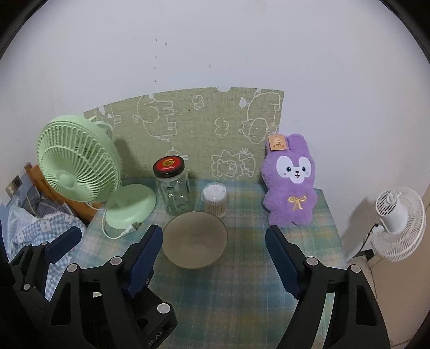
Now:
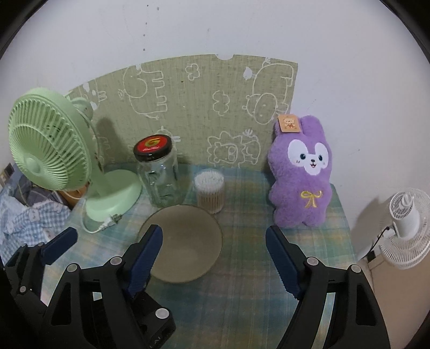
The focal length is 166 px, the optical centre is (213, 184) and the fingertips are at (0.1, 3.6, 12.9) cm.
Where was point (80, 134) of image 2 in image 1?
[112, 154]
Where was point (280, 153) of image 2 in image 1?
[270, 168]
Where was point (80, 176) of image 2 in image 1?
[109, 190]
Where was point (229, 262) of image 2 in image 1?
[234, 256]
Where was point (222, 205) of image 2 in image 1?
[225, 211]
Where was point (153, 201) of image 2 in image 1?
[169, 210]
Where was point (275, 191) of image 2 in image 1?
[268, 198]
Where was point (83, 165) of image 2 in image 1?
[113, 180]
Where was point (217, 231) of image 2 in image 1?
[223, 231]
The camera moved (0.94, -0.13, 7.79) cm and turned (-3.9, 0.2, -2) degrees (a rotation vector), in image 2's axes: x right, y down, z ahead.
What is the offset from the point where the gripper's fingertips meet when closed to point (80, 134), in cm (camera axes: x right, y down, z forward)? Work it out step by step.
Match in image 1: (112, 154)
Lens distortion: too large to triangulate
Depth by eye ≈ 16.3 cm
Right of the camera ≈ -18.1 cm
Down from the camera ≈ -6.8 cm
Offset = (right, down, depth) - fingertips = (-18.1, -6.8, 16.3) - (0.1, 3.6, 12.9) = (-18.2, -10.4, 3.4) cm
Between the fingers? no
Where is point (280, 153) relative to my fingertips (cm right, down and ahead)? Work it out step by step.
Match in image 1: (270, 168)
Lens distortion: small
With the camera's turn undone = (270, 168) rotated by (3.9, -0.2, 2) degrees = (271, 159)
Shift in x = 271 - 280 = -9 px, too small to triangulate
Depth by eye ≈ 27.8 cm
Right of the camera ≈ 11.9 cm
Down from the camera ≈ -5.4 cm
Offset = (right, down, depth) - fingertips = (11.9, -5.4, 27.8) - (0.1, 3.6, 12.9) = (11.8, -9.0, 14.9) cm
Between the fingers? no
